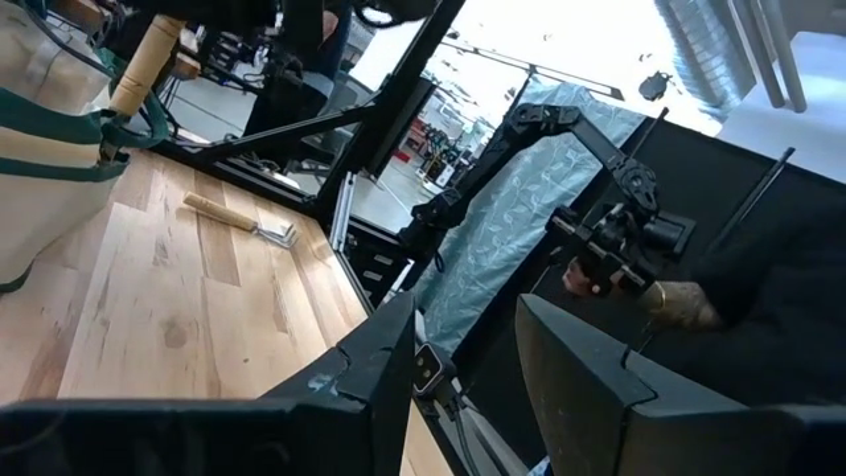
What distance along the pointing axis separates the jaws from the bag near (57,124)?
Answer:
175 mm
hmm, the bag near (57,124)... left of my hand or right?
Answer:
left
